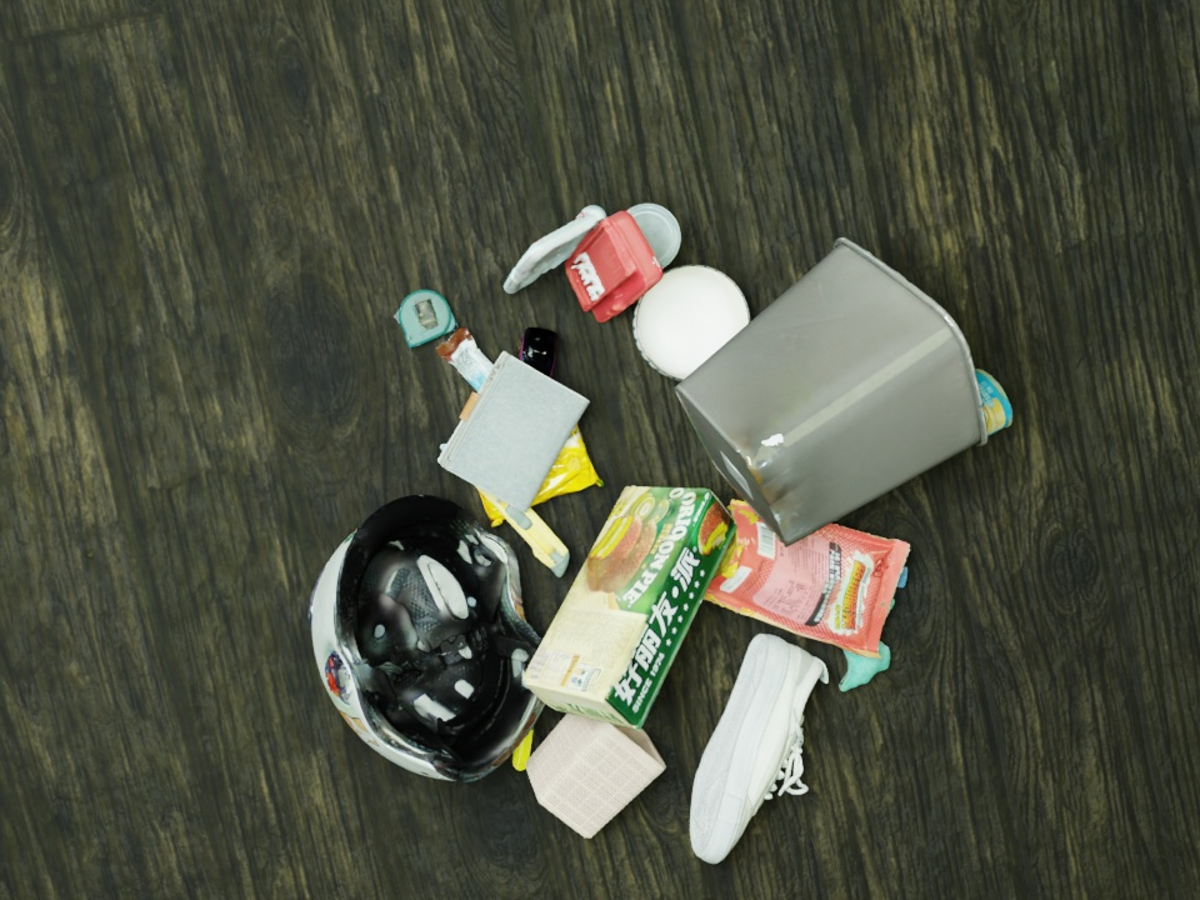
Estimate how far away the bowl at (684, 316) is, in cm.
116.8
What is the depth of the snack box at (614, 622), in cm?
111.1
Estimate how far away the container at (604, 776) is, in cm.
117.8
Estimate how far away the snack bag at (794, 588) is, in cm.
118.3
